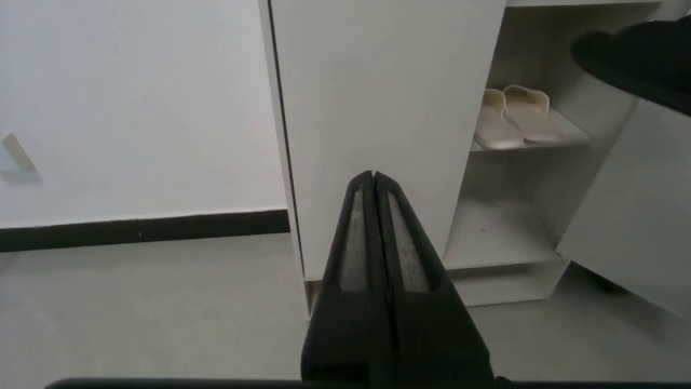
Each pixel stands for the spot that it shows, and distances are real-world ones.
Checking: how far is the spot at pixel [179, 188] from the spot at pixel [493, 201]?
My estimate is 25.9 inches.

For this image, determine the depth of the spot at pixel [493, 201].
About 28.7 inches from the camera.

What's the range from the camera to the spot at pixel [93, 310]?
The spot at pixel [93, 310] sits about 27.7 inches away.

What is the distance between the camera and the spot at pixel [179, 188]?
Approximately 29.5 inches.

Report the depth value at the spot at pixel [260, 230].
The camera is 32.5 inches from the spot at pixel [260, 230].

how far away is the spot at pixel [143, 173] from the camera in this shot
Its depth is about 28.2 inches.

